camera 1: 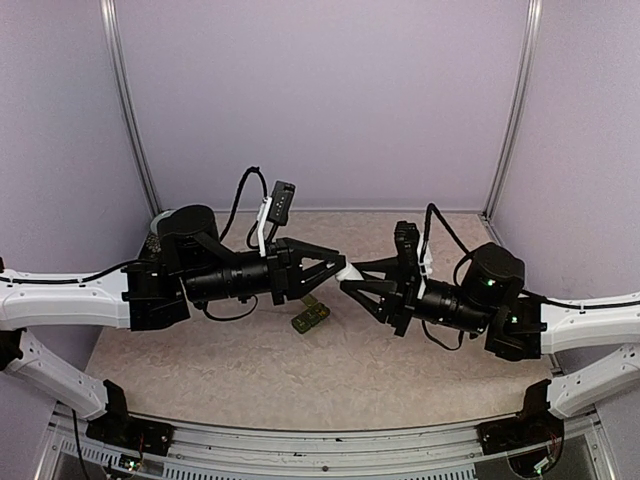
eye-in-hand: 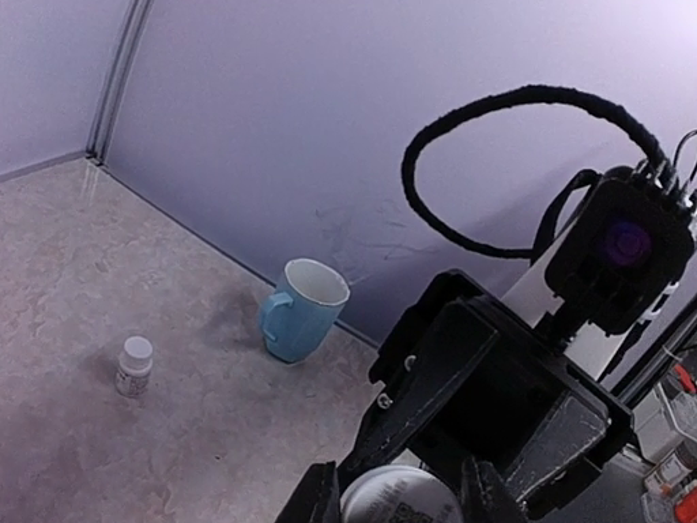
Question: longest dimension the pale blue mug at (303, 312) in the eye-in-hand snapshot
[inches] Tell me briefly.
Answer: 5 in end to end.

